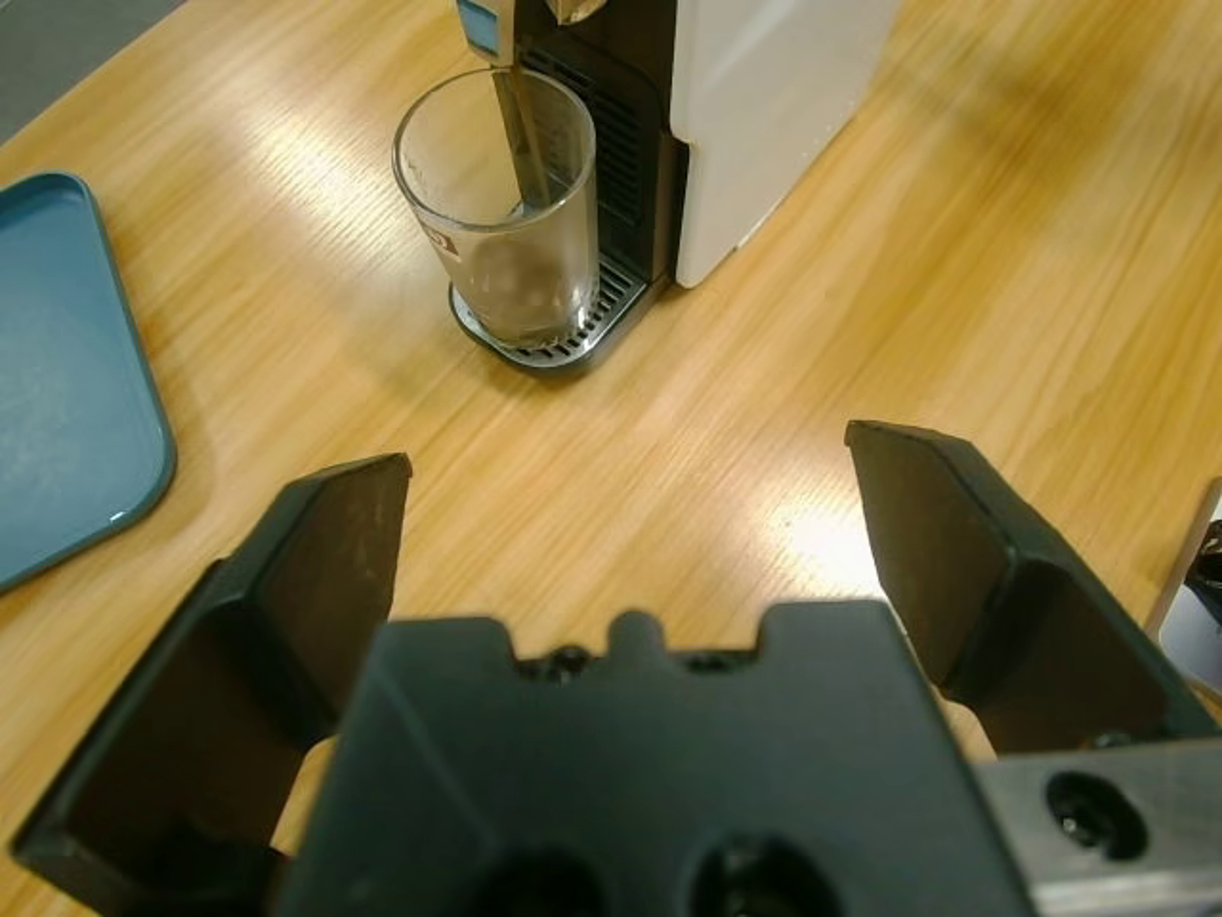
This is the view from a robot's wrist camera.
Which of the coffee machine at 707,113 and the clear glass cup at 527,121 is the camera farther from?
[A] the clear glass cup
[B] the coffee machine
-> A
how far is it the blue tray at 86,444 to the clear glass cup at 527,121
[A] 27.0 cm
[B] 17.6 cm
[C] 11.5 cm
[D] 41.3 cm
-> A
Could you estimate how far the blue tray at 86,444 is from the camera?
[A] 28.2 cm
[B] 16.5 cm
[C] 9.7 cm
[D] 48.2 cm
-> A
